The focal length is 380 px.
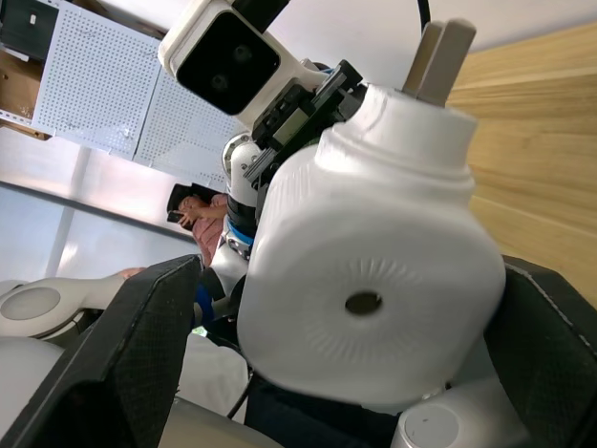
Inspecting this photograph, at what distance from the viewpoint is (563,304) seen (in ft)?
0.21

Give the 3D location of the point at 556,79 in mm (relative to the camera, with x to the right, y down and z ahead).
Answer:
(264, -147, 372)

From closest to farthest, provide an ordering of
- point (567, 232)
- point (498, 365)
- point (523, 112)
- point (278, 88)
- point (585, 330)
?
1. point (585, 330)
2. point (498, 365)
3. point (278, 88)
4. point (567, 232)
5. point (523, 112)

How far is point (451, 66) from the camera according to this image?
0.08 metres

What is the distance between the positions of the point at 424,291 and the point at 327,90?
0.396 ft

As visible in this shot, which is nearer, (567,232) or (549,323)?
(549,323)

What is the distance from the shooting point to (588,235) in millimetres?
297

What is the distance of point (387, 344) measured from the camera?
0.298ft

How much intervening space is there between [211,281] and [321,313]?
12.10 inches

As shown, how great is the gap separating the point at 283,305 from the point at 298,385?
0.088ft

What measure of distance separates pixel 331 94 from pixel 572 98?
0.31 m

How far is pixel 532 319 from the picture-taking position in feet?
0.23

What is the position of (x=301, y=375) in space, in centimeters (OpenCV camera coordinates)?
(0.1, 3.9, 9.6)

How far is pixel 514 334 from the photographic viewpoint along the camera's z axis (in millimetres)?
76

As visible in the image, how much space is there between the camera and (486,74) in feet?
1.57

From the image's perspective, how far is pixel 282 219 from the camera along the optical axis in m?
0.08

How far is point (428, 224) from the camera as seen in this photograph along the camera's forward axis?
7.3 centimetres

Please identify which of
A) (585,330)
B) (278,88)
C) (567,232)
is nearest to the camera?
(585,330)

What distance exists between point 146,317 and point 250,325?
2.8 centimetres

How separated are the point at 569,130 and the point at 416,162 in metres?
0.36

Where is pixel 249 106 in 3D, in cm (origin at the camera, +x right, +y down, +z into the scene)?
(-2.5, -6.0, 19.3)

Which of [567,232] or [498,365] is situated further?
[567,232]

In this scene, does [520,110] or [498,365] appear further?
[520,110]
